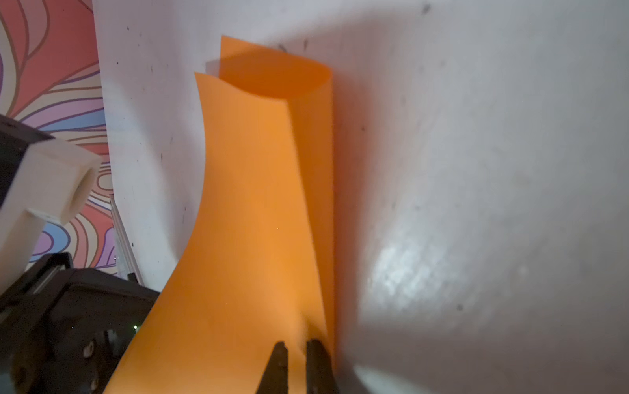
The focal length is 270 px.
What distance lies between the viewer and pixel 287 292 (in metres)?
0.096

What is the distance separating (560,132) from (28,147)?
175mm

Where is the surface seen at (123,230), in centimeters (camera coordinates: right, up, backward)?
(-34.7, -5.7, -46.2)

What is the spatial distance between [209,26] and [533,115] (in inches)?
4.82

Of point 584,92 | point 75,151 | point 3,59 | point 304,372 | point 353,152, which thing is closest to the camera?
point 584,92

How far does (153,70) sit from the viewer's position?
0.633ft

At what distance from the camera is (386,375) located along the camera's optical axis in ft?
0.244

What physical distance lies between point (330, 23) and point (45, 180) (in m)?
0.134

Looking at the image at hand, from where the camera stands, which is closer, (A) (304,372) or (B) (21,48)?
(A) (304,372)

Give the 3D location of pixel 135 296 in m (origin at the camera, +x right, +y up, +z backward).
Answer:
(-0.107, -0.055, -0.150)

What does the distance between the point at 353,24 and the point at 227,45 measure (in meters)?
0.063

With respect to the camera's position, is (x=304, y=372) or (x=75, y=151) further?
(x=75, y=151)

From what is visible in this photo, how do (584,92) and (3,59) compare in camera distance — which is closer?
(584,92)

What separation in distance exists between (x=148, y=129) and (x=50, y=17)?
362 mm

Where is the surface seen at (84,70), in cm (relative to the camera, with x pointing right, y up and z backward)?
(-39.8, 20.3, -44.3)

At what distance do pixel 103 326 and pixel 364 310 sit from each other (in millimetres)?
148

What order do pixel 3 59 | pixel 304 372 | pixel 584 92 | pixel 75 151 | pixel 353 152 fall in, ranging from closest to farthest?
pixel 584 92 → pixel 353 152 → pixel 304 372 → pixel 75 151 → pixel 3 59

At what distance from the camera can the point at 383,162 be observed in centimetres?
6.3

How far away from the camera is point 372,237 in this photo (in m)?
0.071

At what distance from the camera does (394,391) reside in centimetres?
7.3

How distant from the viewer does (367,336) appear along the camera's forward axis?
7.7 centimetres

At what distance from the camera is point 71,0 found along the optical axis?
0.399 metres

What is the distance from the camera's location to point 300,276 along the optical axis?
0.289 feet
